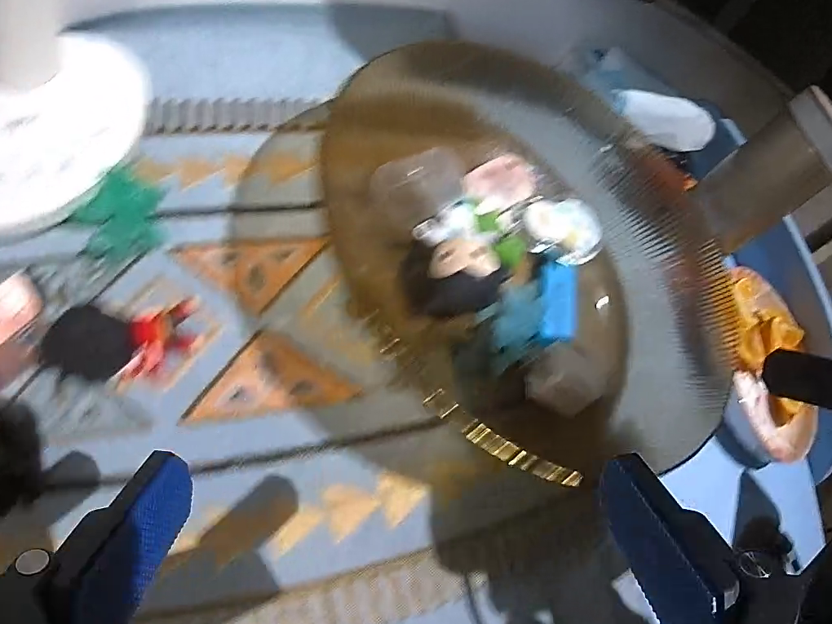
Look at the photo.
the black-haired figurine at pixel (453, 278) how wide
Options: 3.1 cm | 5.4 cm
5.4 cm
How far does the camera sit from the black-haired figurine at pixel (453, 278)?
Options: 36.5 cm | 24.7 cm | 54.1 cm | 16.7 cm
24.7 cm
